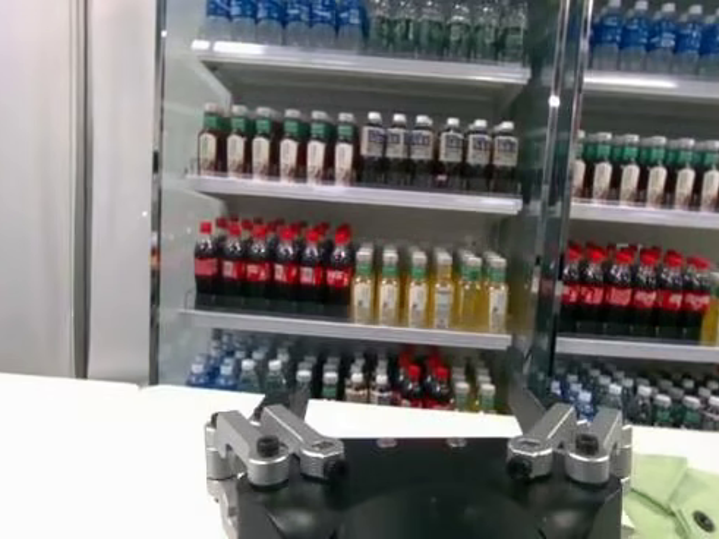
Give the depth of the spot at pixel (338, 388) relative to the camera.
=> The camera is separated from the spot at pixel (338, 388) by 1.36 meters.
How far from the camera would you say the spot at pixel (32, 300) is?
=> The camera is separated from the spot at pixel (32, 300) by 1.99 meters.
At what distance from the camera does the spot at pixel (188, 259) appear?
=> The range from the camera to the spot at pixel (188, 259) is 1.37 meters.
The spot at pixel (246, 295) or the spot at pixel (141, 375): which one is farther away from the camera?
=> Ranking the spot at pixel (246, 295) and the spot at pixel (141, 375) by depth, the farther comes out as the spot at pixel (141, 375).
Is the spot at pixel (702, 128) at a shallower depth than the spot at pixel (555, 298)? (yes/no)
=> No.
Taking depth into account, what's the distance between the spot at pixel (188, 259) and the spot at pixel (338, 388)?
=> Straight-line distance, the spot at pixel (188, 259) to the spot at pixel (338, 388): 0.55 meters.
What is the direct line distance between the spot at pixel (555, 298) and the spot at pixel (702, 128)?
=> Measured point to point, the spot at pixel (555, 298) and the spot at pixel (702, 128) are 0.84 meters apart.
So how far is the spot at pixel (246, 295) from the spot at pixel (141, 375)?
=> The distance from the spot at pixel (246, 295) to the spot at pixel (141, 375) is 0.95 meters.
